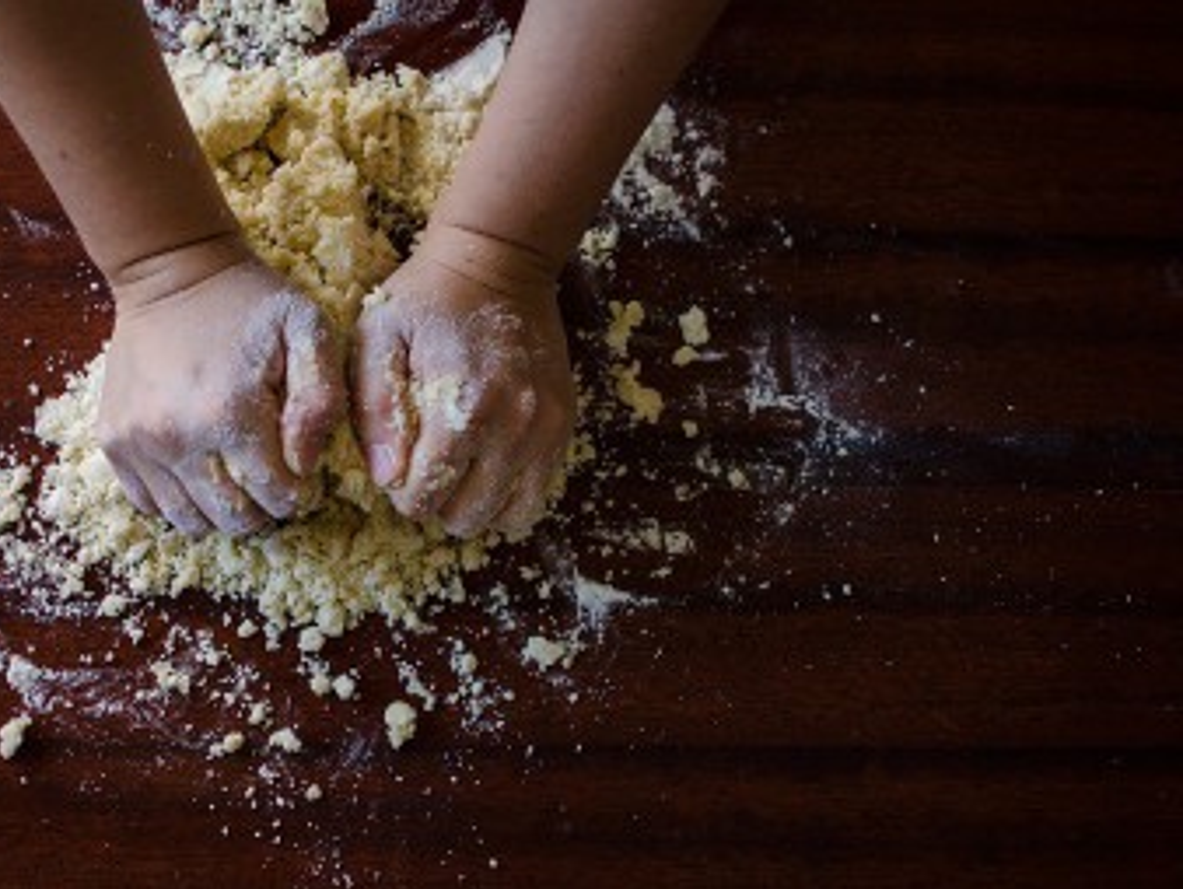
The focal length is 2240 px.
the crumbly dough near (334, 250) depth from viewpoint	32 inches
